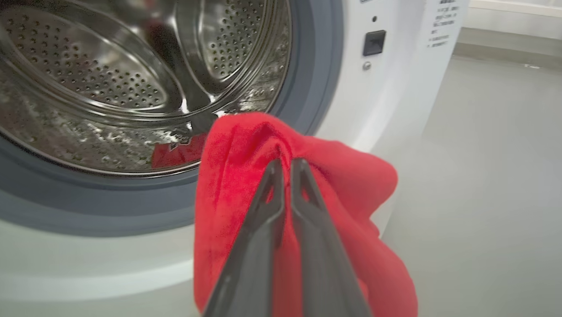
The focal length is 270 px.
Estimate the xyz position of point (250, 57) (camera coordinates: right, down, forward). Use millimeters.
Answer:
(-71, -230, 618)

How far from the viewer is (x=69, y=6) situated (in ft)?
1.457

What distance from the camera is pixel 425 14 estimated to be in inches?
9.25

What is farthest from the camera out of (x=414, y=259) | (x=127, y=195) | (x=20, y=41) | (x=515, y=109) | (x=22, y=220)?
(x=515, y=109)

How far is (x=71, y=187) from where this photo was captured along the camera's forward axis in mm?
281

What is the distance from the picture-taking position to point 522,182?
71.1 cm

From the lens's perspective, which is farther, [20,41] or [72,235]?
[20,41]

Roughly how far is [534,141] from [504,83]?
1.307 feet

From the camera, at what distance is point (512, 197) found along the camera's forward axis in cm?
68.0

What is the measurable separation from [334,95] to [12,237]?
336mm

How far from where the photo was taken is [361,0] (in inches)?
8.93

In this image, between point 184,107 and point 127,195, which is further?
point 184,107

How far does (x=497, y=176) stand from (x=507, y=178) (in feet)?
0.088

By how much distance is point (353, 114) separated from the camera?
315mm

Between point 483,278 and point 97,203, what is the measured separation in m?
0.692

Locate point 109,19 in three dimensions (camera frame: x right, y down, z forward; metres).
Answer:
(-0.304, -0.246, 0.477)

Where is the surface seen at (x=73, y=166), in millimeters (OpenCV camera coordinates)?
(-232, 9, 310)

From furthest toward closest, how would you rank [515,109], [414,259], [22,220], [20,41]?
[515,109] > [414,259] > [20,41] > [22,220]

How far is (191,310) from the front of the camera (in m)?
0.427

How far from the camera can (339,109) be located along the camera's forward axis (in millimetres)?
302

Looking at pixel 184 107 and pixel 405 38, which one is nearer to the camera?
pixel 405 38

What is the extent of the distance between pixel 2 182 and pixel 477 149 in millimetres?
1032

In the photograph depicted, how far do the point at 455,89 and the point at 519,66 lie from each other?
43.8 centimetres
